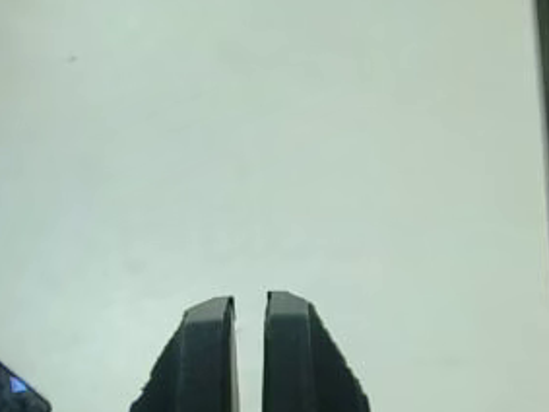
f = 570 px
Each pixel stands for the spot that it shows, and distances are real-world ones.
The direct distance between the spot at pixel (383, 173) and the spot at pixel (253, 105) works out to 4.7 in.
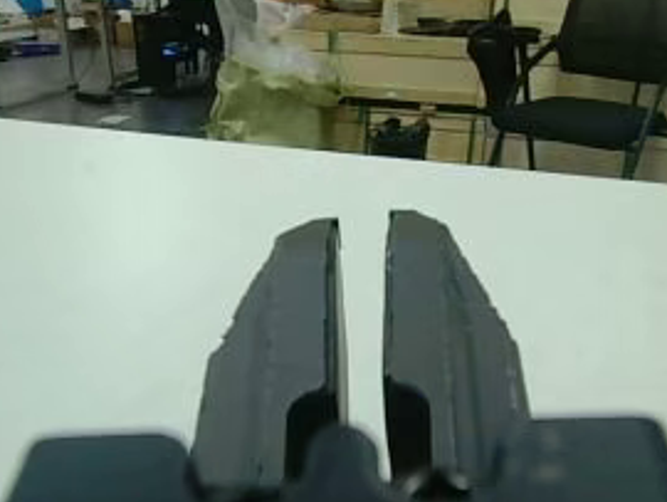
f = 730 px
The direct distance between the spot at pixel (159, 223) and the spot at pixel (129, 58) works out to 157.0 in.
